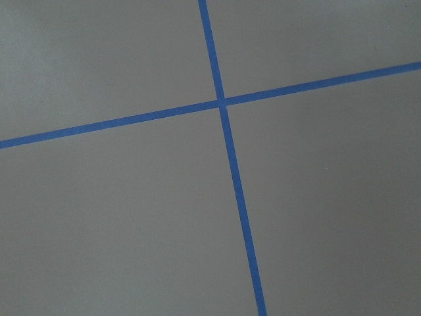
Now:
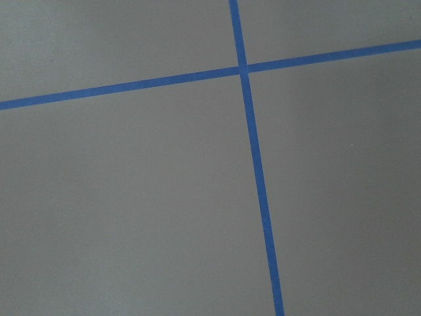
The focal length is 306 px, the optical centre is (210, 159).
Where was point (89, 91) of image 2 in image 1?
[78, 129]
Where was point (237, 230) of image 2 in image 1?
[223, 255]
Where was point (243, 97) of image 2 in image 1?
[222, 129]
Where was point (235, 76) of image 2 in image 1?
[214, 109]
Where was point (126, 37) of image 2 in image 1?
[111, 77]
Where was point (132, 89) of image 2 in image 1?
[118, 125]
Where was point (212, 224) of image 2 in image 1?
[199, 250]
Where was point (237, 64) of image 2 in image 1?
[215, 99]
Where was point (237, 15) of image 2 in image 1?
[213, 53]
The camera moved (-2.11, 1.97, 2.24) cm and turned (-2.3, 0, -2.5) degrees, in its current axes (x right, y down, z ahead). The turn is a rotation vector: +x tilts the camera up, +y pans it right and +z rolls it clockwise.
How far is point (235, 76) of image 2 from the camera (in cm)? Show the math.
Same point in image 1: (214, 109)
Lens distortion: small
With the camera's turn undone = (214, 109) rotated by (2.3, 0, 2.5) degrees = (216, 97)
Disparity in y = 97 - 76 = 21 px
Pixels from centre = 97 - 159 = -62 px
Depth = (focal length * move down - pixels from centre * move ahead) / disparity = (306 * 1.97 - (-62) * 2.24) / 21 = (602.82 - (-138.88)) / 21 = 741.7 / 21 = 35.3 cm
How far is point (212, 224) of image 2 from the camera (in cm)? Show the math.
Same point in image 1: (199, 250)
Lens distortion: small
With the camera's turn undone = (199, 250) rotated by (2.3, 0, 2.5) degrees = (195, 236)
Disparity in x = 195 - 212 = -17 px
Pixels from centre = 195 - 210 = -15 px
Depth = (focal length * move right - pixels from centre * move ahead) / disparity = (306 * (-2.11) - (-15) * 2.24) / (-17) = (-645.66 - (-33.6)) / (-17) = -612.06 / (-17) = 36.0 cm
